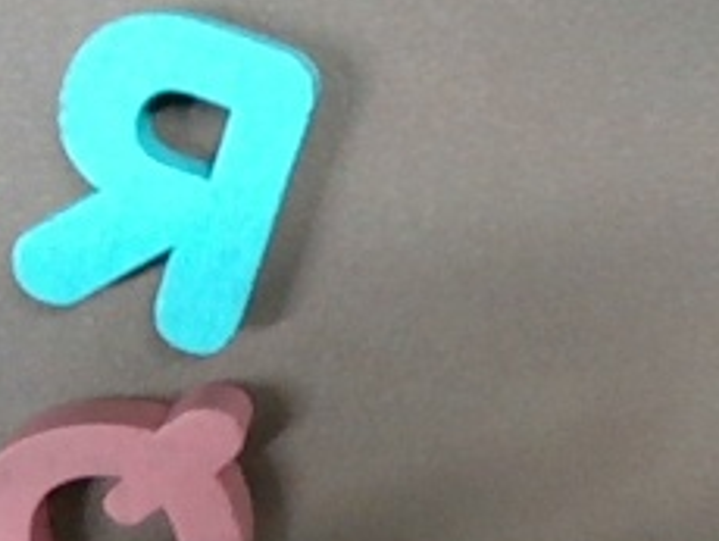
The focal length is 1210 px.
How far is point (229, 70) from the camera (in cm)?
12.5
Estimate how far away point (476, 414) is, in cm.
14.1
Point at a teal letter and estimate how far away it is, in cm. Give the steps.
Position in the image: (160, 204)
Edges: (129, 273), (214, 21)
Span in pixels = sqrt((214 - 129)^2 + (273 - 21)^2) = 266 px
Physical span ≈ 2.8 cm
Depth = focal length * physical span / span in pixels = 1210 * 2.8 / 266 = 12.7 cm
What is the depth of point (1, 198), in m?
0.137
